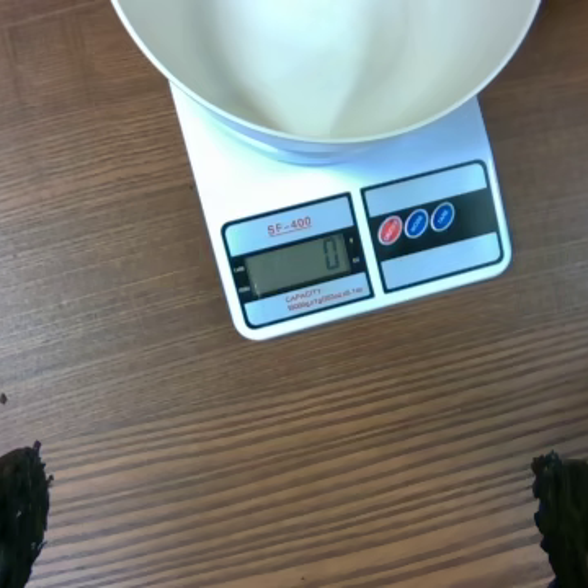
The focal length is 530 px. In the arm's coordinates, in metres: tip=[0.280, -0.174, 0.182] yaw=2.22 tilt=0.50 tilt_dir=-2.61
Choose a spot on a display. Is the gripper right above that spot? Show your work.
Display: pixel (294, 267)
Spot straight below the gripper: (280, 370)
Offset right in the picture ≈ 0.007 m
Offset up in the picture ≈ 0.055 m
Picture right, in the arm's axes = (cos(yaw), sin(yaw)) = (cos(2.22), sin(2.22)) = (-0.605, 0.797)
Picture up, in the arm's axes = (-sin(yaw), cos(yaw)) = (-0.797, -0.605)
Move = offset right · picture right + offset up · picture up = 0.007 · (-0.605, 0.797) + 0.055 · (-0.797, -0.605) = (-0.048, -0.028) m
Goal = tip + move = (0.280, -0.174) + (-0.048, -0.028) = (0.232, -0.202) m
Length of the move = √((-0.048)² + (-0.028)²) = 0.056 m
Lined up (within 0.02 m)? 0.056 ≥ 0.02, so no
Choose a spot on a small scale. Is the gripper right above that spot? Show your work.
Small scale: pixel (360, 234)
Spot straight below the gripper: (280, 370)
Offset right in the picture ≈ 0.040 m
Offset up in the picture ≈ 0.073 m
Picture right, in the arm's axes = (cos(yaw), sin(yaw)) = (cos(2.22), sin(2.22)) = (-0.605, 0.797)
Picture up, in the arm's axes = (-sin(yaw), cos(yaw)) = (-0.797, -0.605)
Move = offset right · picture right + offset up · picture up = 0.040 · (-0.605, 0.797) + 0.073 · (-0.797, -0.605) = (-0.082, -0.012) m
Goal = tip + move = (0.280, -0.174) + (-0.082, -0.012) = (0.198, -0.186) m
Length of the move = √((-0.082)² + (-0.012)²) = 0.083 m
Lined up (within 0.02 m)? 0.083 ≥ 0.02, so no
